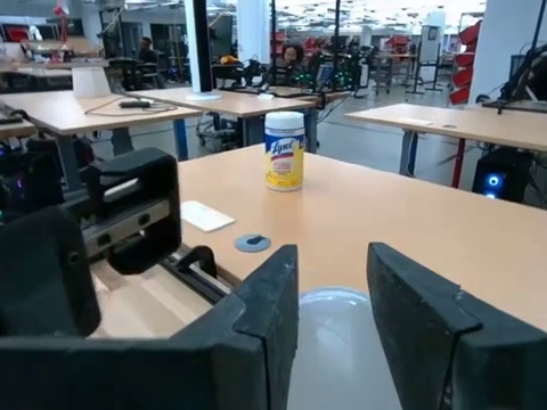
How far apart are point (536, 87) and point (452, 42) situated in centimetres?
274.6

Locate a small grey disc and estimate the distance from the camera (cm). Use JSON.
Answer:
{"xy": [252, 242], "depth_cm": 74.6}

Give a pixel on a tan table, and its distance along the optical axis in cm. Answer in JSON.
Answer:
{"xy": [479, 256], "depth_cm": 66.4}

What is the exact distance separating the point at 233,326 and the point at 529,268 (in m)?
0.728

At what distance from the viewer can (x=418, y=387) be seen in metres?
0.071

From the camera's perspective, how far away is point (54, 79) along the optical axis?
10.864 ft

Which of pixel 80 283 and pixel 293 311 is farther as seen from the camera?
pixel 80 283

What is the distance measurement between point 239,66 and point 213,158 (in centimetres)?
245.9

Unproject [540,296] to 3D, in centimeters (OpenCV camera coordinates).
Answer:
(41.6, 14.3, 54.9)

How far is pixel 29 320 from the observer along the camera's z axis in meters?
0.104

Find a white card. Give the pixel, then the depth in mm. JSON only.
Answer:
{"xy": [203, 214], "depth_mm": 874}

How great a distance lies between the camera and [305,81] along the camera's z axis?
10.761 feet

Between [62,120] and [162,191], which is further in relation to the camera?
[62,120]

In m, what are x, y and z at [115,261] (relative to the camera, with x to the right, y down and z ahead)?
(-0.071, 0.026, 0.172)

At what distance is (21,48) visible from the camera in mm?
3604

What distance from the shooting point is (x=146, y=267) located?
185 mm

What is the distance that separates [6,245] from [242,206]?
80.3 cm

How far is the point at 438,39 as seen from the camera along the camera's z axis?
15.299 ft

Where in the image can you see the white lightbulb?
(331,331)

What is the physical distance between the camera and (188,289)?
605 mm

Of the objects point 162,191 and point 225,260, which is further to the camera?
point 225,260
